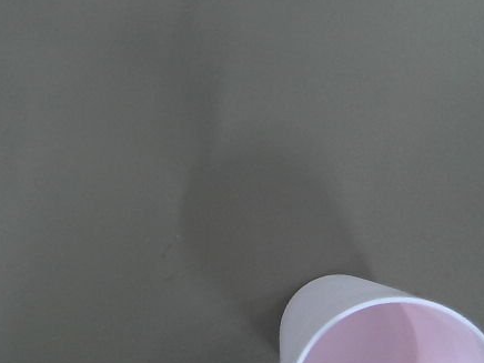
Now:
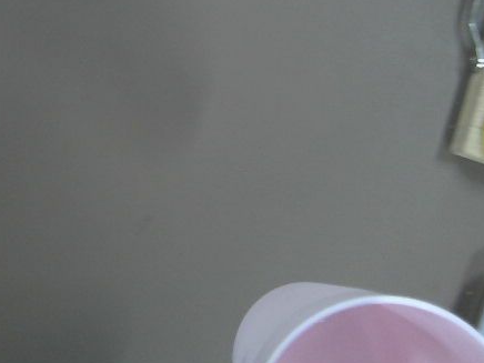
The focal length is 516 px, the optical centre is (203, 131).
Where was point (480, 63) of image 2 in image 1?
out of view
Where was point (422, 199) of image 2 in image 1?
out of view
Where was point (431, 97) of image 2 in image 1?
out of view
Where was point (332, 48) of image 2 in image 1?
out of view
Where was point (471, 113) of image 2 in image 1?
out of view
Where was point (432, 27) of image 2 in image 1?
out of view
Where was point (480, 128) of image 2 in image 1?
out of view
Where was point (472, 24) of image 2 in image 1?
out of view
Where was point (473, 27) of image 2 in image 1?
out of view
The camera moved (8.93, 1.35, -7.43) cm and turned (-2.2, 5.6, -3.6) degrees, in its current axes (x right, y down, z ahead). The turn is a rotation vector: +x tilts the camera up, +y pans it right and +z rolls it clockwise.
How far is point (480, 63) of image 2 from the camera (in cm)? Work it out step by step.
Match in image 1: out of view, so can't triangulate
Estimated depth ≈ 36.2 cm
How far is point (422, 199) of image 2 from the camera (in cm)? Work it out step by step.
Match in image 1: out of view, so can't triangulate
Estimated depth ≈ 35.7 cm
